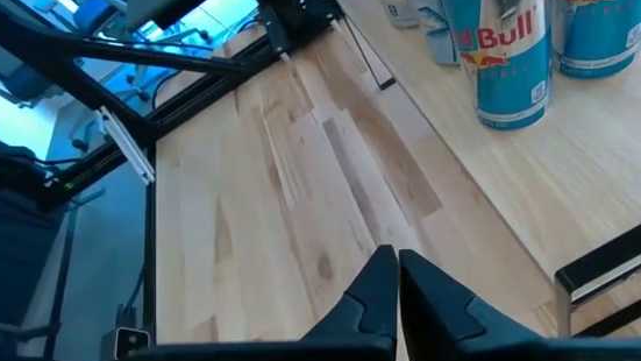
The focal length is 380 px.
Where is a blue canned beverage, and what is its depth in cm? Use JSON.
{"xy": [499, 18], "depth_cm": 18.0}
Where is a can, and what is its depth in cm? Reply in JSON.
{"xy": [600, 14], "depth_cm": 20.5}
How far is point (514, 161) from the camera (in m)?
0.241
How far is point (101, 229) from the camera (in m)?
2.301
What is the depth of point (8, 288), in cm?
211.9
